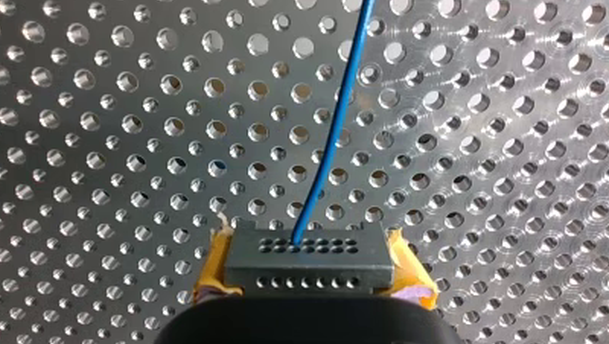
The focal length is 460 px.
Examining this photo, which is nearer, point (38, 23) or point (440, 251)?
point (38, 23)

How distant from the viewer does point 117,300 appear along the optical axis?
0.853ft

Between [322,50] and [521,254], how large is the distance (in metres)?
0.149

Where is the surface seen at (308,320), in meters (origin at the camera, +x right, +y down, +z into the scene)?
(0.001, 0.028, 0.086)

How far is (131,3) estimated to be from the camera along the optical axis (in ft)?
0.653

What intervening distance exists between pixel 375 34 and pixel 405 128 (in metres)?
0.045

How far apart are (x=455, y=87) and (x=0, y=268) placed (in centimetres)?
25.9

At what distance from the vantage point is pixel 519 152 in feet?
0.719

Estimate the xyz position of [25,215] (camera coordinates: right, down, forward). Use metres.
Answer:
(-0.147, 0.023, 0.241)

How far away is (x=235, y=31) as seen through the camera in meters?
0.202

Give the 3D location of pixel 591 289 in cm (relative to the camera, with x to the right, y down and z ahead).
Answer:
(15.5, 6.4, 24.8)

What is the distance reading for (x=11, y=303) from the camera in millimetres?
264

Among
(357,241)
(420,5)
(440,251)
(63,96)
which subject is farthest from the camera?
(440,251)

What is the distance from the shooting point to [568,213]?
0.230m

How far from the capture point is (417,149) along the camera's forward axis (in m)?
0.220

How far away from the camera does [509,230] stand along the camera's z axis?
235 millimetres

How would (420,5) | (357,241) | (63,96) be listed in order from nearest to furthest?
1. (357,241)
2. (420,5)
3. (63,96)

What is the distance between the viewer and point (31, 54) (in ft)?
0.684

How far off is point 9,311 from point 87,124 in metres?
0.132

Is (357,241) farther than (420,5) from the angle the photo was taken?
No

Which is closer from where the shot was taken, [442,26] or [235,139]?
[442,26]

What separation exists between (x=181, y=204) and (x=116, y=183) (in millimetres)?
34
